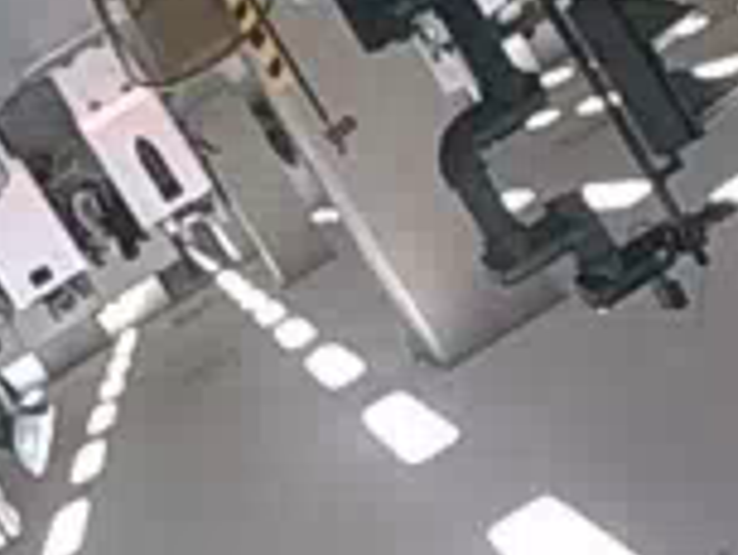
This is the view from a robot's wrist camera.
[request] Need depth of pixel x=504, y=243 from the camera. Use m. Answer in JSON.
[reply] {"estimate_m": 1.816}
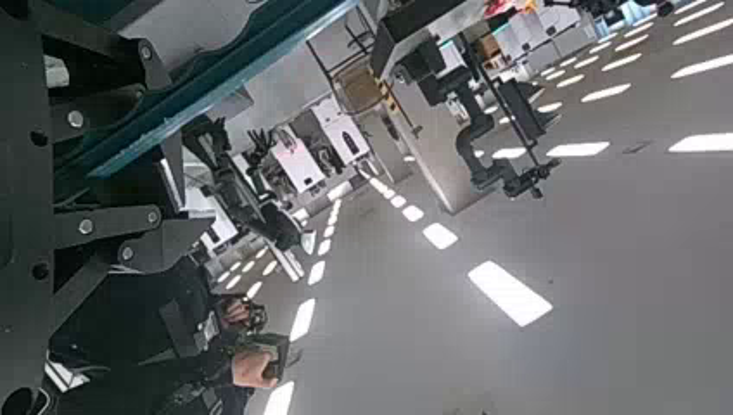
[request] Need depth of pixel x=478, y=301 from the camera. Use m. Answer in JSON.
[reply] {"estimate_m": 3.377}
